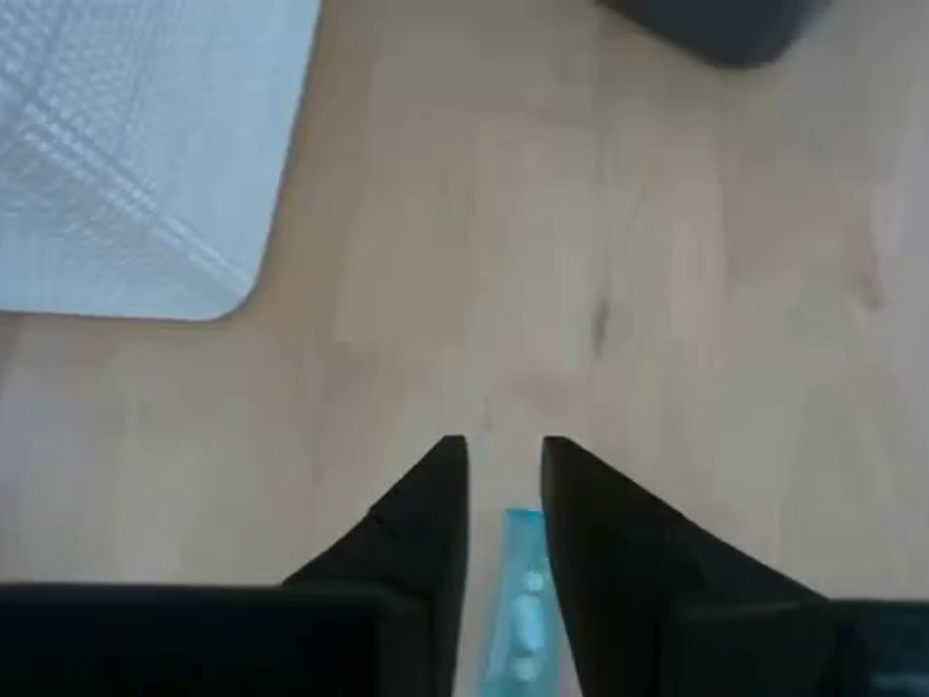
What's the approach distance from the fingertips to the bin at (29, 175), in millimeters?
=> 55 millimeters.
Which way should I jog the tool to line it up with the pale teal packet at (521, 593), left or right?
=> Right.
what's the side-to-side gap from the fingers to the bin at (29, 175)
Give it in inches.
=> Left: 4.2 inches.
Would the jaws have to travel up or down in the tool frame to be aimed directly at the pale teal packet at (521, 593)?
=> Down.
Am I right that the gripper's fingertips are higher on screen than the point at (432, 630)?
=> Yes.
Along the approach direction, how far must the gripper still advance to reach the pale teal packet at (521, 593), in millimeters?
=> 64 millimeters.
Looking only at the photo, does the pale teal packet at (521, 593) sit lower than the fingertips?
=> Yes.
